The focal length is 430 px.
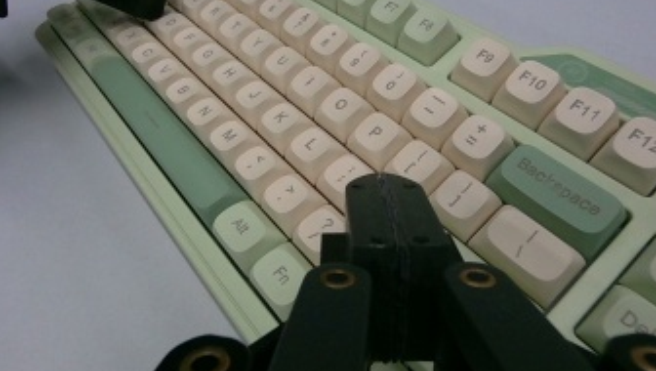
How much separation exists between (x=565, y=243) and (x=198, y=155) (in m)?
0.129

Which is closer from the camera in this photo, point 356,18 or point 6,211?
point 356,18

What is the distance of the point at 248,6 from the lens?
0.662 feet

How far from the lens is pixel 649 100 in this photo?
0.134 meters

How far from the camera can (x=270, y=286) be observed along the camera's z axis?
0.130 m

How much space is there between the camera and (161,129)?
0.175m

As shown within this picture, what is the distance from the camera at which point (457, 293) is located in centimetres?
6.5

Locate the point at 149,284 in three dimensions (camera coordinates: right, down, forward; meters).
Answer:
(-0.071, 0.039, 0.171)

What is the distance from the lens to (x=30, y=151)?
0.228 m

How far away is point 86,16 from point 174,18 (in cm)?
6.6

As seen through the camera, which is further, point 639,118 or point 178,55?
point 178,55

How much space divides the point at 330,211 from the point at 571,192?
0.235ft

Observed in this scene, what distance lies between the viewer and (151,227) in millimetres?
185

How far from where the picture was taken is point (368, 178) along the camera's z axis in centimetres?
10.8

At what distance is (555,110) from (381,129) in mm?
56

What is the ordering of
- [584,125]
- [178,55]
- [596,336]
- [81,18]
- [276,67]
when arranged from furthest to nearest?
[81,18] → [178,55] → [276,67] → [584,125] → [596,336]

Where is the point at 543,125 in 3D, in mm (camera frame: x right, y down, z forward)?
(70, -19, 135)

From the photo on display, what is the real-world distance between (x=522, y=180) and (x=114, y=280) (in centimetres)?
15.9

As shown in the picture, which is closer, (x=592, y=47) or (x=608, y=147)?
(x=608, y=147)

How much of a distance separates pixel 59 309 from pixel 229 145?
0.096 m

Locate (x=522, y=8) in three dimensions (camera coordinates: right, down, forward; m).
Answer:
(0.099, -0.090, 0.210)

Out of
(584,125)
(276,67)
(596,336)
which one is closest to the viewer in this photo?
(596,336)

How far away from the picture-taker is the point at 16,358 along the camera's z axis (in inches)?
6.52
